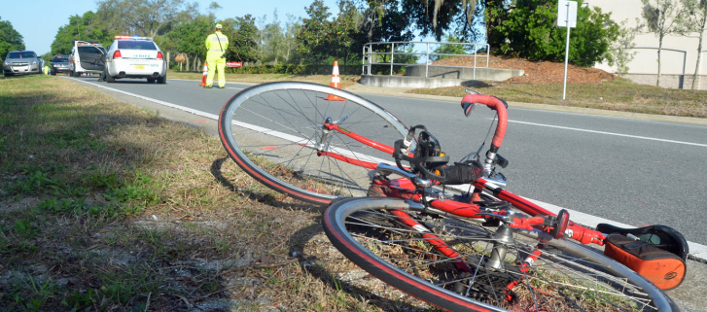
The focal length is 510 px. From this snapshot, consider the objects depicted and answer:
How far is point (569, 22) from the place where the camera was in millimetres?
13427

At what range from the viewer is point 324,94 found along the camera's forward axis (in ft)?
11.2

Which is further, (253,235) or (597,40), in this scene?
(597,40)

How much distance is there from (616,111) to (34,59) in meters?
32.9

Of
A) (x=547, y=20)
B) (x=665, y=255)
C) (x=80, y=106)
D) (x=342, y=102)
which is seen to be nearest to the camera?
(x=665, y=255)

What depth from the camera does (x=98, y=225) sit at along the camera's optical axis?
2603 millimetres

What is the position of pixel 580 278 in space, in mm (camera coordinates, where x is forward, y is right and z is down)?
(2143, 958, 518)

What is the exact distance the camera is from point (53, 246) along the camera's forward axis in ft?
7.64

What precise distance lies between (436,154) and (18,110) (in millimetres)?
6737

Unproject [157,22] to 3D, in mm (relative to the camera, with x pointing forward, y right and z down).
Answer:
(76302, -28975, -19669)

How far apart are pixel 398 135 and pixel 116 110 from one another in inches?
190

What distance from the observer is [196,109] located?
9111mm

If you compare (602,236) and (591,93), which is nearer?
(602,236)

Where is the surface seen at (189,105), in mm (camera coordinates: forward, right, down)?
(9901, -3150, -970)

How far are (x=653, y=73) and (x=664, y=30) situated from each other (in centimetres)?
282

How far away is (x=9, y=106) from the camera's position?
7.62 m

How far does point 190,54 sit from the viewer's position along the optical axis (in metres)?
74.9

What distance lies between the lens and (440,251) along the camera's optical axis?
2250 millimetres

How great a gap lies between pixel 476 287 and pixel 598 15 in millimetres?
25841

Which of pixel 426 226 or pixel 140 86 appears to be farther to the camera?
pixel 140 86

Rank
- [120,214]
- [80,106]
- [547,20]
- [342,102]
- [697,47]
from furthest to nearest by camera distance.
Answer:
[697,47], [547,20], [80,106], [342,102], [120,214]

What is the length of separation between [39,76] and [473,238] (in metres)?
25.0

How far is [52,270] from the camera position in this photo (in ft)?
6.92
